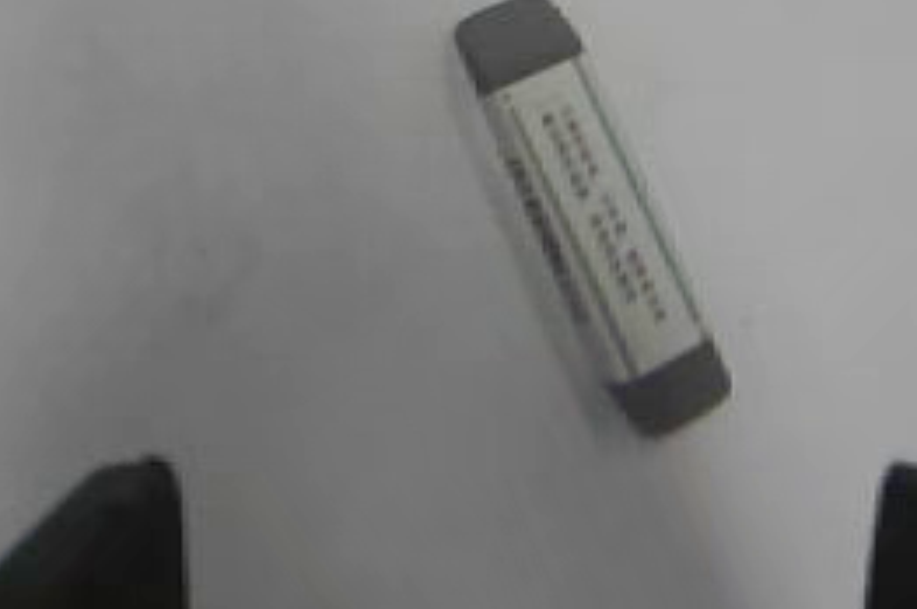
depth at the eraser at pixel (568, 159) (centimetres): 25
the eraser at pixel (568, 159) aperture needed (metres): 0.02
